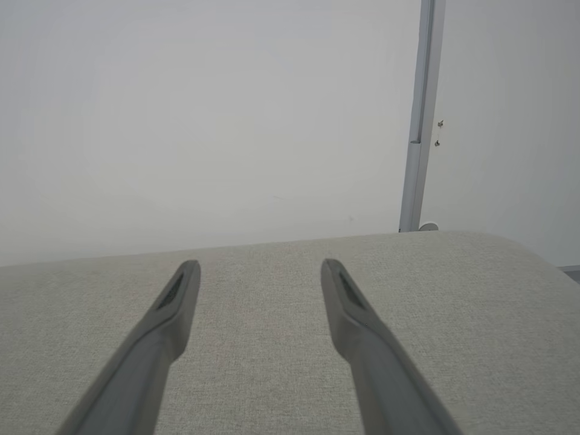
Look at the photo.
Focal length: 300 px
Of the surface at (295,203) and the surface at (356,335), which has the smaller depth?
A: the surface at (356,335) B: the surface at (295,203)
A
What's the distance from my viewpoint to the surface at (114,321)?
A: 0.101 metres B: 0.181 metres C: 0.056 metres D: 0.327 metres
D
camera to the surface at (28,157) distance pls
A: 1.121 metres B: 0.531 metres
B
